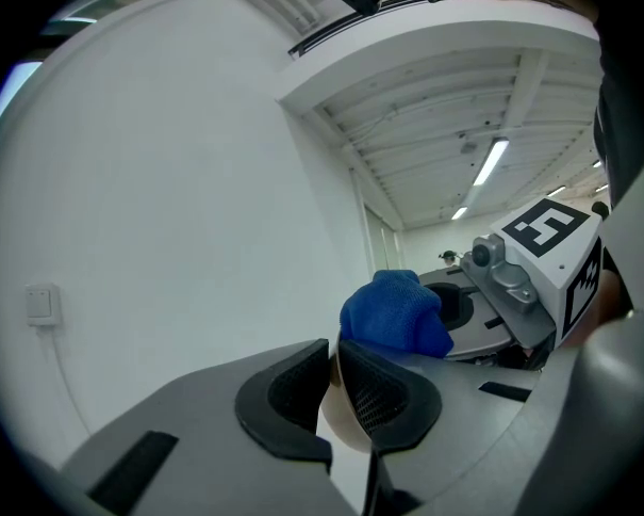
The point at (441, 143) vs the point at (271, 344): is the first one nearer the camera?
No

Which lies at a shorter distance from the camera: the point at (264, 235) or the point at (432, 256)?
The point at (264, 235)

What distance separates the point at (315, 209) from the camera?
About 95.7 cm

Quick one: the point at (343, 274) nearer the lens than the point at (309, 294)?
No

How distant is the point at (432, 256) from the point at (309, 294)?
About 490.0 cm

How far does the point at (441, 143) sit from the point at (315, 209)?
About 190.2 cm

